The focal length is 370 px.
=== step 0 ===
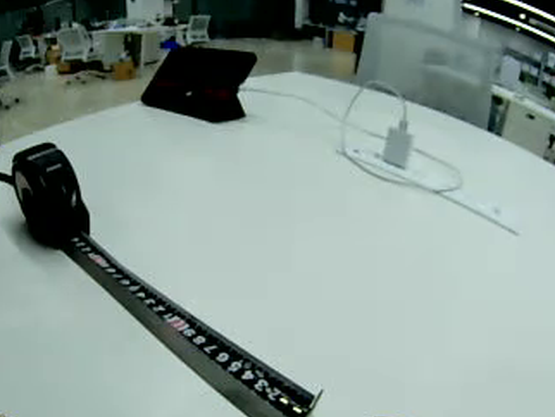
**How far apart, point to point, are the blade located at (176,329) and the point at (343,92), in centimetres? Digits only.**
88.2

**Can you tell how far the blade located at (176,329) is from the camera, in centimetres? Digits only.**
21.1

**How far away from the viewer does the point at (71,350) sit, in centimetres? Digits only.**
19.3

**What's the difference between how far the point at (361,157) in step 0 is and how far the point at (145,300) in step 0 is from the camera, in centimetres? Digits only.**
30.2

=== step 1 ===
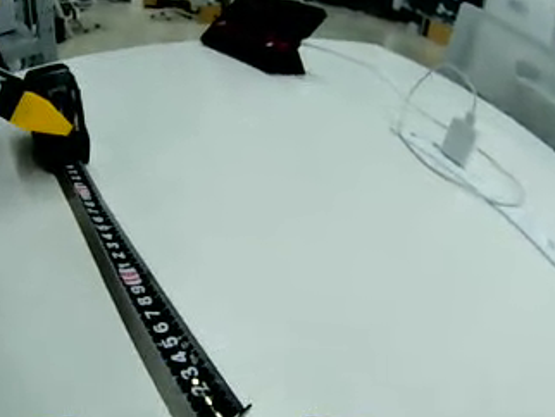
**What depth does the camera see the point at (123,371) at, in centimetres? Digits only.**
15.9

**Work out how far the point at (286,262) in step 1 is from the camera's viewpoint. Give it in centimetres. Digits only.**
24.5

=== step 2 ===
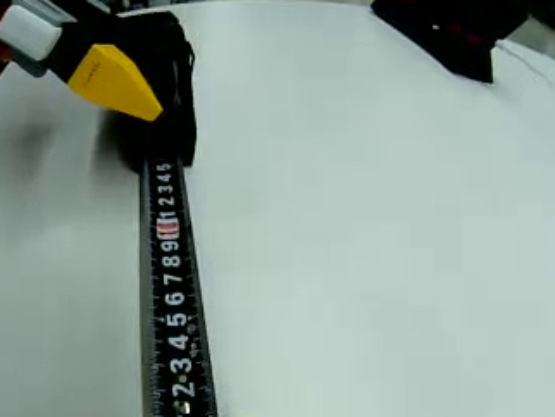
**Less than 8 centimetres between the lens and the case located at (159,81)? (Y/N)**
N.

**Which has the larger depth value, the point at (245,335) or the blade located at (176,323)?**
point at (245,335)

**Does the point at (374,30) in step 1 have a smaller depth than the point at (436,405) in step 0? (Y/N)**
N.

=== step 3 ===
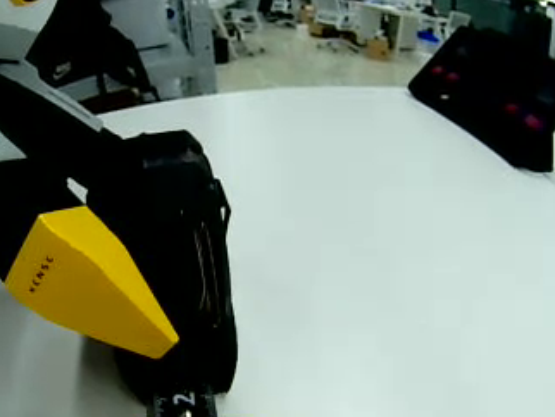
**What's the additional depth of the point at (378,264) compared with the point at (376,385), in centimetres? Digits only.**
6.2

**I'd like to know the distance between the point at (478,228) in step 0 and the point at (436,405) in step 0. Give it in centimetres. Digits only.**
27.6

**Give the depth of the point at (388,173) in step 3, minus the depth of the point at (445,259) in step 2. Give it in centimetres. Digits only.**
9.1

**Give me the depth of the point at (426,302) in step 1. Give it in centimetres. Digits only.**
24.5

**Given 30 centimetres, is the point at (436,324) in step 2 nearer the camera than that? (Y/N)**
Y.

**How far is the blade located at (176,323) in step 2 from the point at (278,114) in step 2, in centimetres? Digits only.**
18.5

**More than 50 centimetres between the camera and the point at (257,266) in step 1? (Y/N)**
N.

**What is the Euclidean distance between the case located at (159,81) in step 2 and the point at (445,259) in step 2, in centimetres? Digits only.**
19.0

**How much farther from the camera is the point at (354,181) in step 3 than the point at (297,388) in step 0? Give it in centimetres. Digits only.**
8.9

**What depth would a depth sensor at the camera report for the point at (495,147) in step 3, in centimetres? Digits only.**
35.0

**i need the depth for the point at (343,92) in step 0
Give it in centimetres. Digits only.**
96.0

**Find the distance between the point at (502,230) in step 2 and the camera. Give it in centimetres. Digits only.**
22.4

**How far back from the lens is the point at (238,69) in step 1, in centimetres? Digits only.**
55.0

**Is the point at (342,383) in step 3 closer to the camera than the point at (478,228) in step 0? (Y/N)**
Y.

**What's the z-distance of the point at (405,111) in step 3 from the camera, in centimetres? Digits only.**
42.4

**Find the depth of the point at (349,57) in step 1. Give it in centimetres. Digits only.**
76.9

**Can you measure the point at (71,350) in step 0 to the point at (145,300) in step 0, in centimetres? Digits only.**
6.2

